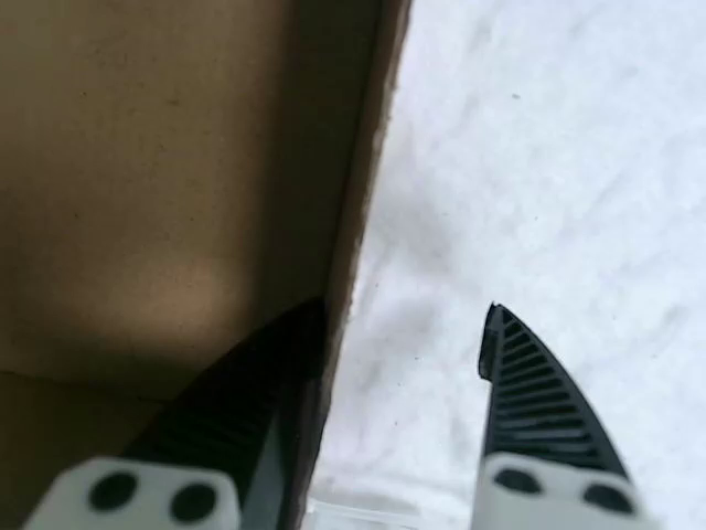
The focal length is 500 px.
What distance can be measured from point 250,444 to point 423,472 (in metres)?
0.085

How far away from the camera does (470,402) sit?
146mm

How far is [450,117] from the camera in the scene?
0.124 m

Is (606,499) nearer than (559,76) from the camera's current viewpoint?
Yes

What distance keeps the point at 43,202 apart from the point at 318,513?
118mm

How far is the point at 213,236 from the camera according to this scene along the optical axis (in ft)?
0.433

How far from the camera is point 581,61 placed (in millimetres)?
119

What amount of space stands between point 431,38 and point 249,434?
0.316 ft

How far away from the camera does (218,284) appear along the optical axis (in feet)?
0.444

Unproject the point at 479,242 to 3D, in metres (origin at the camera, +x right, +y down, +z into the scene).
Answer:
(0.031, -0.006, 0.132)

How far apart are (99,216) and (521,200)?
0.365ft

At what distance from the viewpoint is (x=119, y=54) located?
0.404ft

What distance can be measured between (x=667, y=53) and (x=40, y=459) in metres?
0.176

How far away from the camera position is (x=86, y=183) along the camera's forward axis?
131 millimetres

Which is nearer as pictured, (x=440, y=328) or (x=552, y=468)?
(x=552, y=468)

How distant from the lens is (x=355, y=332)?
140mm

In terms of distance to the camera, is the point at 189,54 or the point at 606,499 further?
the point at 189,54

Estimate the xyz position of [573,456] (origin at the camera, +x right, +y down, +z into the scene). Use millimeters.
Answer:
(34, 31, 82)

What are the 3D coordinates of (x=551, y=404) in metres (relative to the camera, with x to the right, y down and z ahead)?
(0.035, 0.026, 0.093)

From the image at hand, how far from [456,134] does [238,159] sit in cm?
5.6

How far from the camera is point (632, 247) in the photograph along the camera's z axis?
0.432 ft
